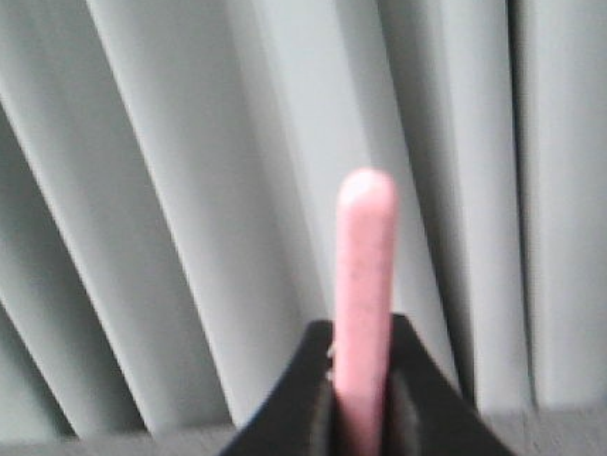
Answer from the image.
* **the spot at (338, 414) depth:** 89 millimeters
* **estimated 3D distance, the spot at (171, 429) to the spot at (338, 414):** 552 millimeters
* **estimated depth of the spot at (78, 94):** 479 millimeters
* **line length the spot at (586, 385) to the spot at (559, 383):** 19 millimeters
* **distance camera to the spot at (171, 429):** 610 millimeters
* **range the spot at (78, 94) to the spot at (205, 428):** 285 millimeters
* **measured depth of the spot at (205, 428):** 590 millimeters
